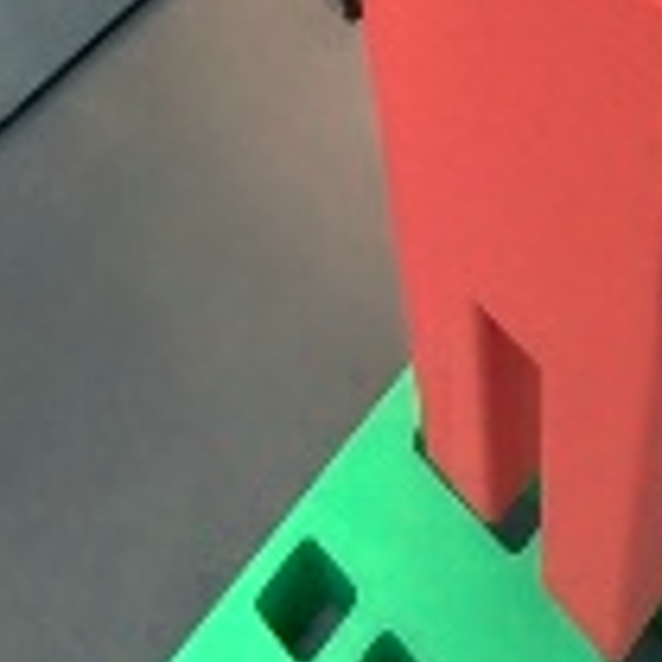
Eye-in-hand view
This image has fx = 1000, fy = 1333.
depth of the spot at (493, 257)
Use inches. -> Around 6.4 inches.
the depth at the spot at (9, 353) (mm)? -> Estimated at 470 millimeters.
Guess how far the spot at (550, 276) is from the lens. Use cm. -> Depth: 14.9 centimeters.
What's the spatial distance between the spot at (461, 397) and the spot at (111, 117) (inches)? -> Around 13.9 inches, point to point.
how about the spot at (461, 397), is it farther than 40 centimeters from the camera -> No
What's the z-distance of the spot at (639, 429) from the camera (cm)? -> That's 15.1 centimeters.
